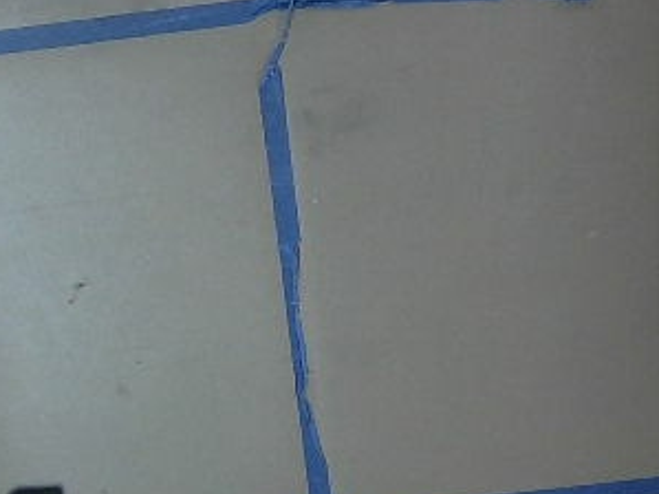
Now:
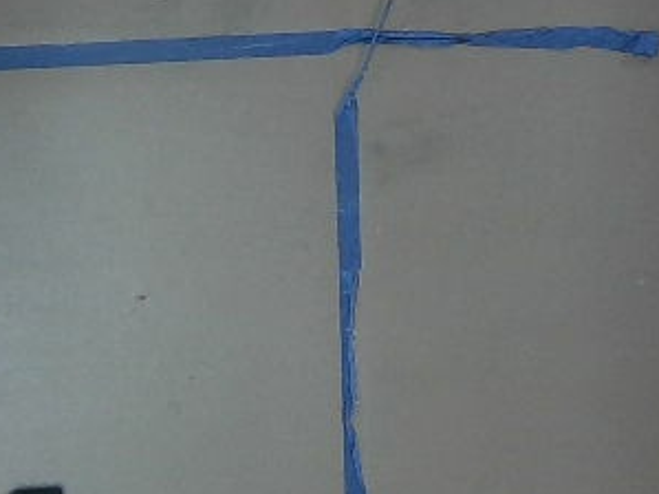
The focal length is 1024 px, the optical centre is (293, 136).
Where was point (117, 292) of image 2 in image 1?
[54, 281]
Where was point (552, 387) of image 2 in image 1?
[508, 347]
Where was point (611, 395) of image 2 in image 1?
[570, 352]
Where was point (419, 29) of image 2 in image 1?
out of view
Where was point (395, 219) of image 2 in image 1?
[331, 188]
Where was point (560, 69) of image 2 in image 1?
[490, 20]
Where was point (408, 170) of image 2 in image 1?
[340, 137]
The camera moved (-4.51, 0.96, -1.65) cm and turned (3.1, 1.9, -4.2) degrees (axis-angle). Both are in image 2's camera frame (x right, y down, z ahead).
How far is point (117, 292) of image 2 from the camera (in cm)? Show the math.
In image 1: (54, 281)
Lens distortion: small
With the camera's turn undone = (54, 281) rotated by (-3.1, -1.9, 4.2) degrees = (3, 320)
Disparity in x = 3 − 117 = -114 px
Pixels from centre = 3 − 293 = -290 px
Depth = (focal length × move right − pixels from centre × move ahead) / disparity = (1024 × (-4.51) − (-290) × (-1.65)) / (-114) = (-4618.24 − 478.5) / (-114) = -5096.74 / (-114) = 44.7 cm
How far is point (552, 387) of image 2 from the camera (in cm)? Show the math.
In image 1: (508, 347)
Lens distortion: small
With the camera's turn undone = (508, 347) rotated by (-3.1, -1.9, 4.2) degrees = (457, 418)
Disparity in x = 457 − 552 = -95 px
Pixels from centre = 457 − 293 = 164 px
Depth = (focal length × move right − pixels from centre × move ahead) / disparity = (1024 × (-4.51) − 164 × (-1.65)) / (-95) = (-4618.24 − (-270.6)) / (-95) = -4347.64 / (-95) = 45.8 cm
